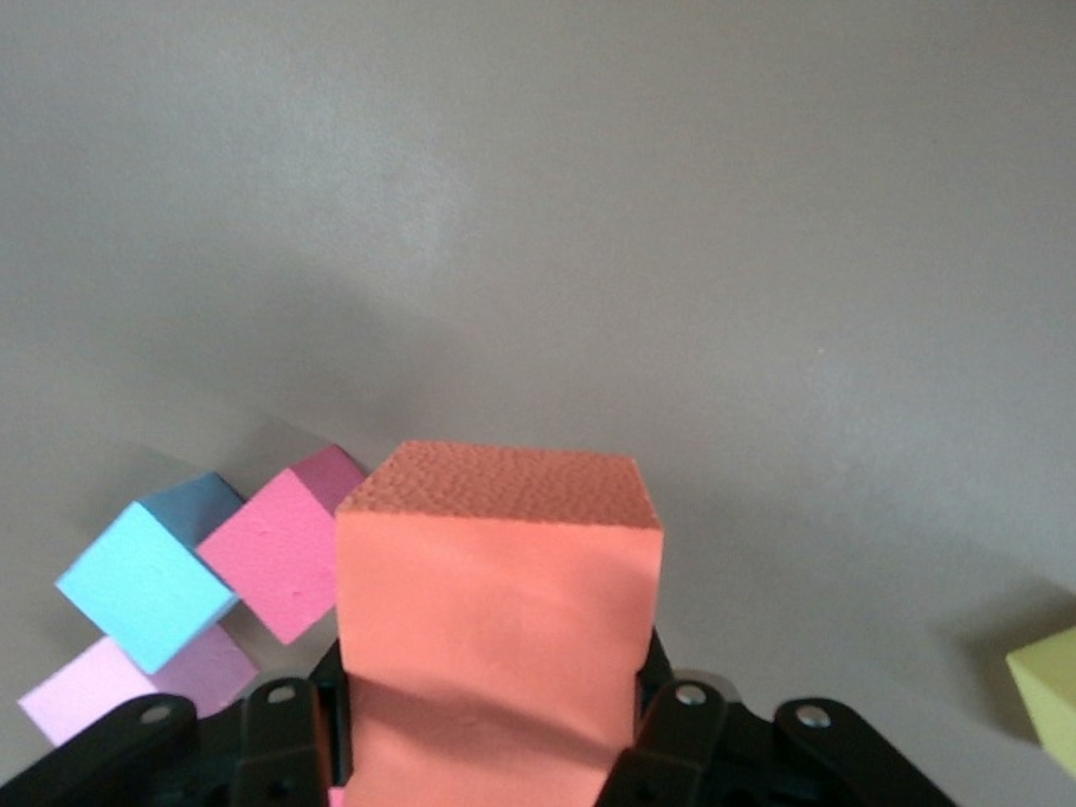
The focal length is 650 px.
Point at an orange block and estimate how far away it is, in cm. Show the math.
Position in the image: (498, 567)
Edge pixels: (340, 624), (651, 624)
Span in the image = 651 − 340 = 311 px
True span ≈ 5.7 cm
Distance = focal length × true span ÷ span in the image = 650 × 5.7 ÷ 311 = 11.9 cm
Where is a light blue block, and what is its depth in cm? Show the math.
Position in the image: (140, 580)
Edge pixels: (121, 514), (220, 614)
Span in the image = √((220 − 121)² + (614 − 514)²) = 141 px
True span ≈ 6.2 cm
Distance = focal length × true span ÷ span in the image = 650 × 6.2 ÷ 141 = 28.6 cm
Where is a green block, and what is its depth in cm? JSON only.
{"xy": [1044, 664], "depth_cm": 32.8}
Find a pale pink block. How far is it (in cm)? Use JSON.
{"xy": [210, 671], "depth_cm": 33.4}
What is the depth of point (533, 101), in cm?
31.1
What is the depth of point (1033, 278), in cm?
31.4
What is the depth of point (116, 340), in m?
0.337
